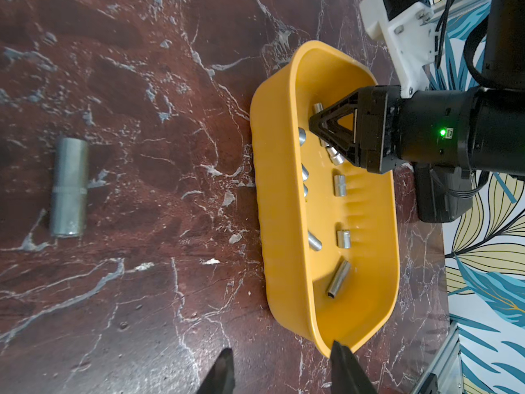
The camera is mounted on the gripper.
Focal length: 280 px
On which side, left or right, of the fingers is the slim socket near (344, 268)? right
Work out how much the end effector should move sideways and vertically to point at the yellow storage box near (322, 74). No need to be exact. right: 1in, up: 3in
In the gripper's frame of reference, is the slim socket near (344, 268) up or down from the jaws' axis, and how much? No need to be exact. down: 5in
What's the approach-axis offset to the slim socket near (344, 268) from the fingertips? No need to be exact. 8in
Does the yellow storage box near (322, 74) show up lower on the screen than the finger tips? no
